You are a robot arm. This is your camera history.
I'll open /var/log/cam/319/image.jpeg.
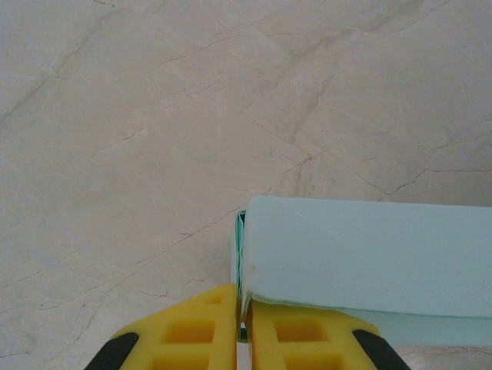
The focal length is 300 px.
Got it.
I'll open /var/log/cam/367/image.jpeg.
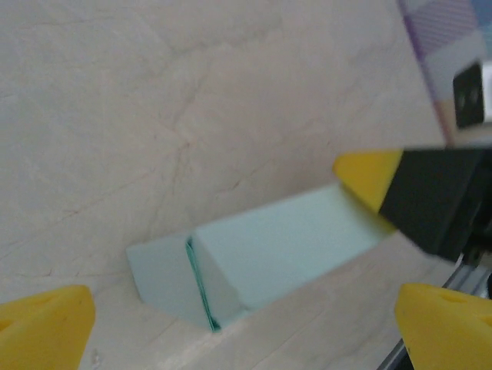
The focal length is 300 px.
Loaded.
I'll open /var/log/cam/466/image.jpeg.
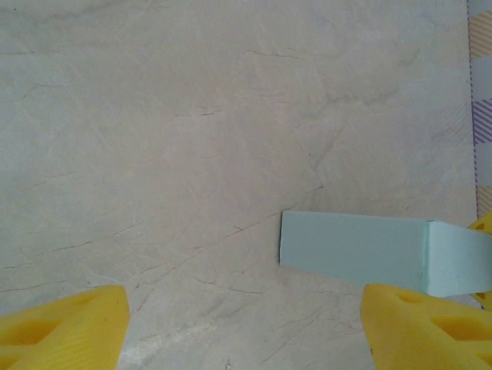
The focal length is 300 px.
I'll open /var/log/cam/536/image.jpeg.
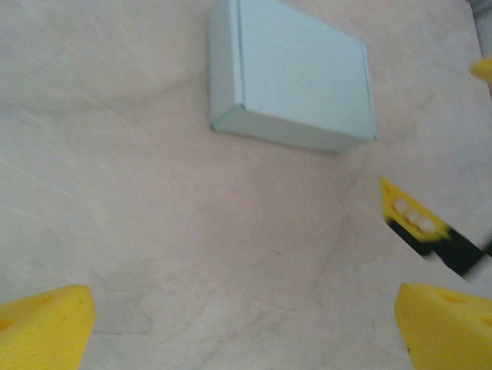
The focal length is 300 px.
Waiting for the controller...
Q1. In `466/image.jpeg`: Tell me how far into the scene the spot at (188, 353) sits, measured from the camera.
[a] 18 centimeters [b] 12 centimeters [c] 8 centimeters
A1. [a]

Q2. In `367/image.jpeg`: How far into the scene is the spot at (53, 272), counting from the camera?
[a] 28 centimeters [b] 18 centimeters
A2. [b]

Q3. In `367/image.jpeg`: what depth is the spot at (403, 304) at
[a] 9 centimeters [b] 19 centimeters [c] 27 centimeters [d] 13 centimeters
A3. [a]

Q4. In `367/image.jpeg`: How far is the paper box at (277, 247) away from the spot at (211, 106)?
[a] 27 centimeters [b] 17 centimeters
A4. [b]

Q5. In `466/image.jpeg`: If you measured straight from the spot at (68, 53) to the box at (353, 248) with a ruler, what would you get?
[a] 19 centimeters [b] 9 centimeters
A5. [a]

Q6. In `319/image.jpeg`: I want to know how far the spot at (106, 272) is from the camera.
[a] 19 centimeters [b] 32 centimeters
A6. [a]

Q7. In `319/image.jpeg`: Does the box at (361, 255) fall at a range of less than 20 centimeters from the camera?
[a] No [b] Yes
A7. [b]

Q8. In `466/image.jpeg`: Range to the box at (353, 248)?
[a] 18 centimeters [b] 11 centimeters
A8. [a]

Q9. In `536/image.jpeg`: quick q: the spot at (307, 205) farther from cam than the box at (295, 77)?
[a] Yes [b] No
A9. [a]

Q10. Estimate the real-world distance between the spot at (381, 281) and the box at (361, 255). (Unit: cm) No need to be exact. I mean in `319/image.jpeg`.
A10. 1 centimeter

